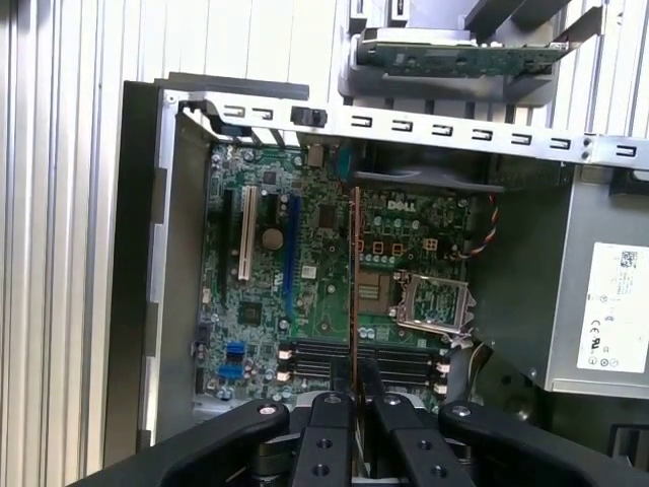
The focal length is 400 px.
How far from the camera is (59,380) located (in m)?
0.399

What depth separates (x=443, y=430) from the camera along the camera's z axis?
10.6cm

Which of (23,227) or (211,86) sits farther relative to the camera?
(23,227)

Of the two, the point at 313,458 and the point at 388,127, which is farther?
the point at 388,127

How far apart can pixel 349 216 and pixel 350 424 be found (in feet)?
0.941

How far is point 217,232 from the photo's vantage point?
1.233ft

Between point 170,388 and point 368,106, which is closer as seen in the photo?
point 170,388

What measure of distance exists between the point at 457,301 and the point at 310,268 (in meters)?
0.139

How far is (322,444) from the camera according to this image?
0.091m

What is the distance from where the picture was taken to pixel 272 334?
0.385 meters

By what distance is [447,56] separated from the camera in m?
0.316

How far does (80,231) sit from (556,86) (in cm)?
48.1

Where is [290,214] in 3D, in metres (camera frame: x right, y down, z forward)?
(-0.032, -0.031, 0.374)

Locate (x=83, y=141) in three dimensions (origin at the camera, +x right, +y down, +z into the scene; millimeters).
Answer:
(-231, -102, 380)

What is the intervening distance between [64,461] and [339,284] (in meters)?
0.334

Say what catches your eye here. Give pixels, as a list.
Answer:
- thin strip (355, 275)

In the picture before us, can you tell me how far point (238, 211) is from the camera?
0.374 meters

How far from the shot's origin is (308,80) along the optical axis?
1.239 feet
